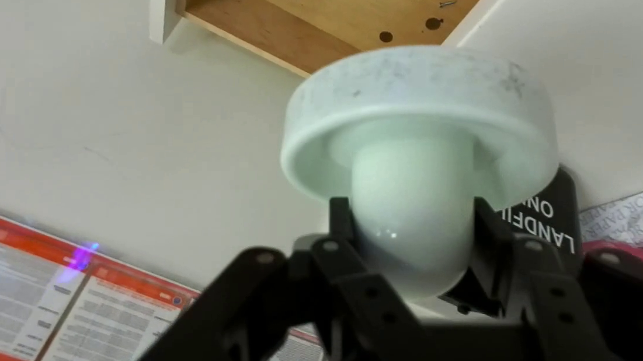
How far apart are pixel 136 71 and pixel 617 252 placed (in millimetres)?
606

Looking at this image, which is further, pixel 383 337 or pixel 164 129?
pixel 164 129

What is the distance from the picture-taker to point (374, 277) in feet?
0.334

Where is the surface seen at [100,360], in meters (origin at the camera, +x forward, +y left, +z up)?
(0.461, 0.235, -0.191)

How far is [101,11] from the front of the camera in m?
0.600

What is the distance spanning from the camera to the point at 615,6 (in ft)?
1.091

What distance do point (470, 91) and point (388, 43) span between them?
0.523 meters

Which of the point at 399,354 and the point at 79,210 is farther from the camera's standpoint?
the point at 79,210

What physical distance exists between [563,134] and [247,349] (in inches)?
17.96

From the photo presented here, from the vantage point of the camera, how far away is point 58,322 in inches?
18.20

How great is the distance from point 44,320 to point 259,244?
0.810 ft

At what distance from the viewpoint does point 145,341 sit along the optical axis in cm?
48.2

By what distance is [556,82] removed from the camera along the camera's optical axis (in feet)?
1.320

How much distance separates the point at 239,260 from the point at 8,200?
506mm

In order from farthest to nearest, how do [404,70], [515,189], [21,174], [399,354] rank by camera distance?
1. [21,174]
2. [515,189]
3. [404,70]
4. [399,354]

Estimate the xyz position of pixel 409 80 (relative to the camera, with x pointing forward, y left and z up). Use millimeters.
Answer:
(124, -26, 29)

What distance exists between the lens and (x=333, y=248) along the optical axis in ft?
0.406

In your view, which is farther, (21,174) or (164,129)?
(164,129)

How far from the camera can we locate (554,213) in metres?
0.447

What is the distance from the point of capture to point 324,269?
114mm

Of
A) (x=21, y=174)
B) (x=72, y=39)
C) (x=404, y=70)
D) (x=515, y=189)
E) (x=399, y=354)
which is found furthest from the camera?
(x=72, y=39)

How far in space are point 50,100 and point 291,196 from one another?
332 mm

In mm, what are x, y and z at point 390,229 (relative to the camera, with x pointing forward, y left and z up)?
(140, -23, -16)
